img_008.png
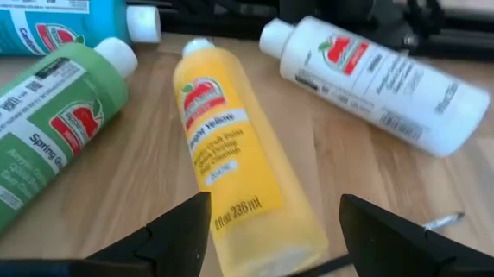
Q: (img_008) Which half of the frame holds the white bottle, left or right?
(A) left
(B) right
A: (B) right
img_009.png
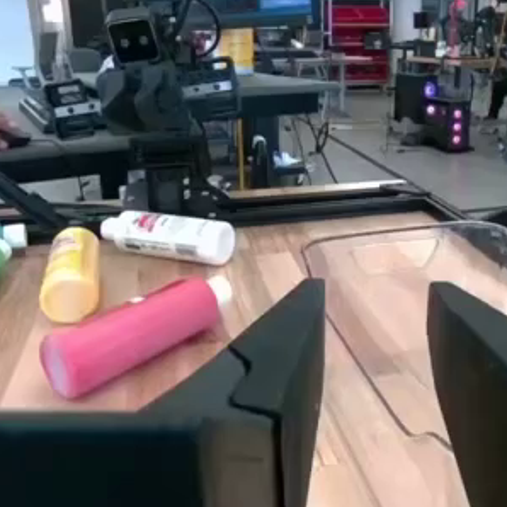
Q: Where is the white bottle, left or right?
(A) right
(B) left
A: (B) left
